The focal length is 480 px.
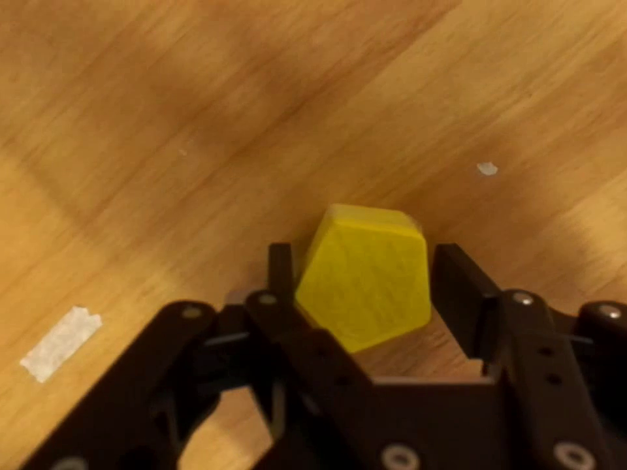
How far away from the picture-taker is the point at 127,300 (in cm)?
19.1

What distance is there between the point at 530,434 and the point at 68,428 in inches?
2.91

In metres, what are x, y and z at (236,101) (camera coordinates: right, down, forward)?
(-0.028, -0.049, 0.175)

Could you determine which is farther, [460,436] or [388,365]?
[388,365]

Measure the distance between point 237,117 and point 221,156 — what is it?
1.6 cm

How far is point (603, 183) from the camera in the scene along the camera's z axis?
17.5cm

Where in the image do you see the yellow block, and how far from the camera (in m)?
(370, 286), 0.155 m

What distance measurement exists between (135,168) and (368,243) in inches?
3.73

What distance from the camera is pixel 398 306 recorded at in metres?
0.157

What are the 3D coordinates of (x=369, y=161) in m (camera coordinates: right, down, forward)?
(0.020, -0.027, 0.177)

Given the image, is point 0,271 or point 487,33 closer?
point 487,33

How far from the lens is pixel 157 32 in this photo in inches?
6.74

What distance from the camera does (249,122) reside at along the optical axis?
176mm

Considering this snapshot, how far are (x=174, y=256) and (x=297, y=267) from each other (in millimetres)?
49

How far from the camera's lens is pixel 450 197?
0.179 m

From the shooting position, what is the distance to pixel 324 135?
17.6 centimetres

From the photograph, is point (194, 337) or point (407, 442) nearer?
point (407, 442)

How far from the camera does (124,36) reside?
0.172m
